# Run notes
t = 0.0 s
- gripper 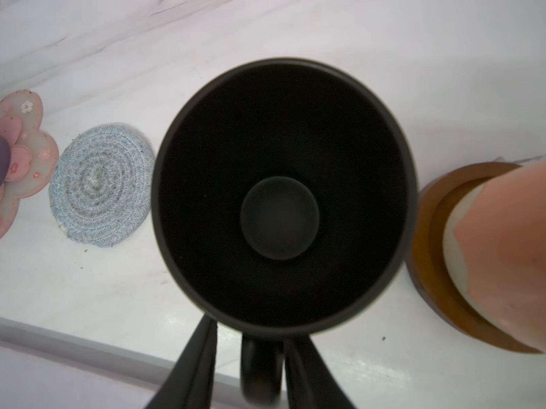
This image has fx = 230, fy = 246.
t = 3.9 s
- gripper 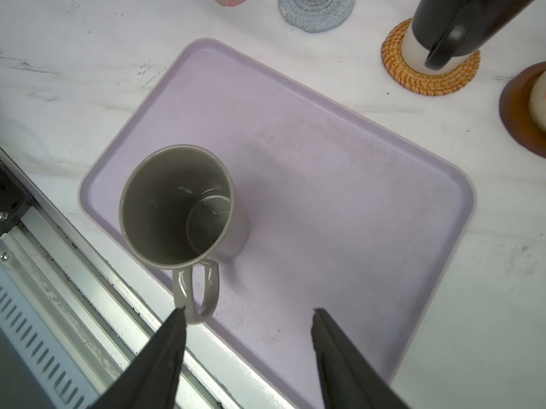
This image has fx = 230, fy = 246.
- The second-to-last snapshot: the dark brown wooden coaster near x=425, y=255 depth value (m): 0.164
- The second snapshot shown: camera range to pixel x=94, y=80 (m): 0.305
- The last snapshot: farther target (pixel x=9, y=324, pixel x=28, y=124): pixel x=28, y=124
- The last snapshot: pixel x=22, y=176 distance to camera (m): 0.277
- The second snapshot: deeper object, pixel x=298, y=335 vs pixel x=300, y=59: pixel x=300, y=59
